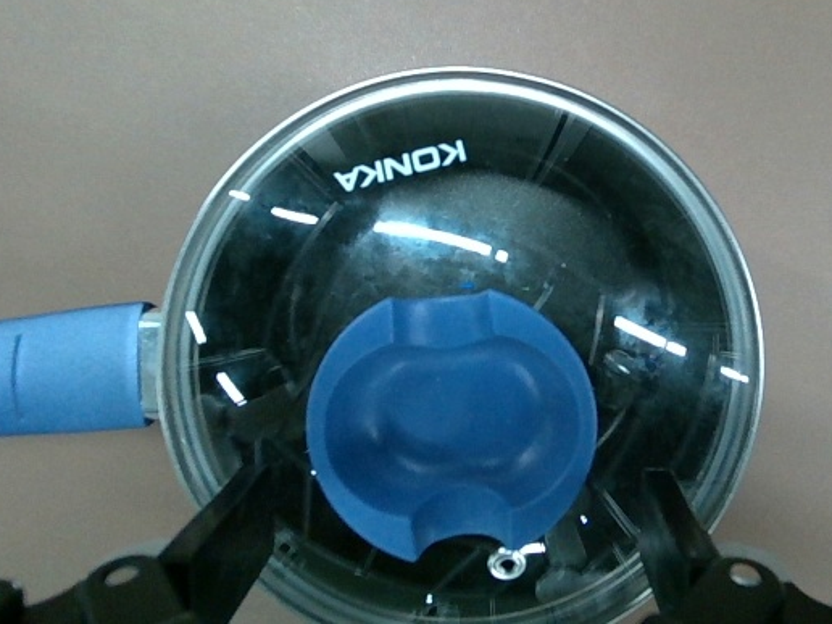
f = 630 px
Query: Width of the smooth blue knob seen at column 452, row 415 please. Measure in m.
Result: Best guess: 0.063 meters.
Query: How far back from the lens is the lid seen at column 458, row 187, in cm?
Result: Roughly 18.1 centimeters from the viewpoint.
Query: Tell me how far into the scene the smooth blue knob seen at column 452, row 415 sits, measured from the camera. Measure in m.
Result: Its depth is about 0.141 meters.
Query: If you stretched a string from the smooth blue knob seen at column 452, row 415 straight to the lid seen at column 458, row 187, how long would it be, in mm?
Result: I'd say 68 millimeters.
